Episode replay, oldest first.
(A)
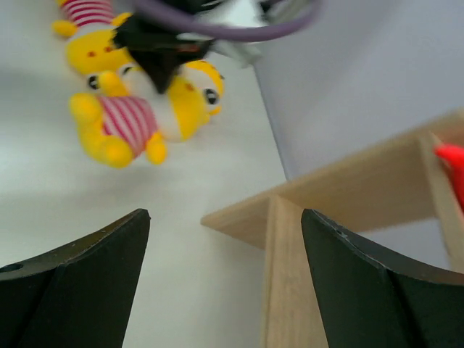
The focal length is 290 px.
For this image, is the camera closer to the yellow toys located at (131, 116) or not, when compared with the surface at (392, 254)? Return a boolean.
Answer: False
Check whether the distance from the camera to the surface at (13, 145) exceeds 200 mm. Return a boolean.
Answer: True
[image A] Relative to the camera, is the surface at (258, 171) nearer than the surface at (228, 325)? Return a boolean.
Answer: False
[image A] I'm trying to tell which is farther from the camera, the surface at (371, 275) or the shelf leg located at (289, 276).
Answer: The shelf leg located at (289, 276)
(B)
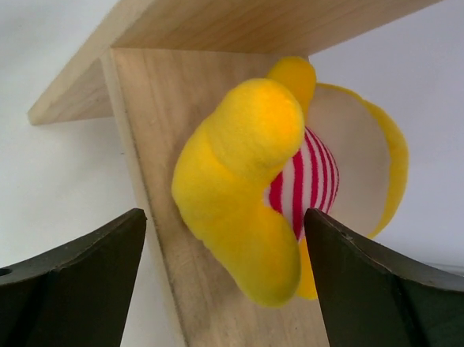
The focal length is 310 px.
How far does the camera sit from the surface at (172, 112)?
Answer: 187 mm
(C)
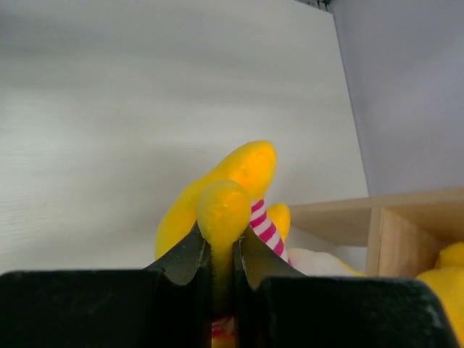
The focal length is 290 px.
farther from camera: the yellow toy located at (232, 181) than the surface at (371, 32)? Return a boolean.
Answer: False
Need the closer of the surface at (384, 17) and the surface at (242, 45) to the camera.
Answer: The surface at (242, 45)
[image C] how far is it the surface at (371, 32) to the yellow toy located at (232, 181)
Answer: 738 mm
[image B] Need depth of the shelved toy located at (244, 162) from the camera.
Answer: 140 mm
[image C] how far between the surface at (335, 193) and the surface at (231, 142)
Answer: 277 mm
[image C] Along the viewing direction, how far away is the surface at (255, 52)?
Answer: 557 mm
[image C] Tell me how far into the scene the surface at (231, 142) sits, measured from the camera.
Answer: 492 mm
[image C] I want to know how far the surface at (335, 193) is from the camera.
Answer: 617 mm
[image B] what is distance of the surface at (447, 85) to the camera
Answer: 426 mm
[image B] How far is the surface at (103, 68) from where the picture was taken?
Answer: 174 mm
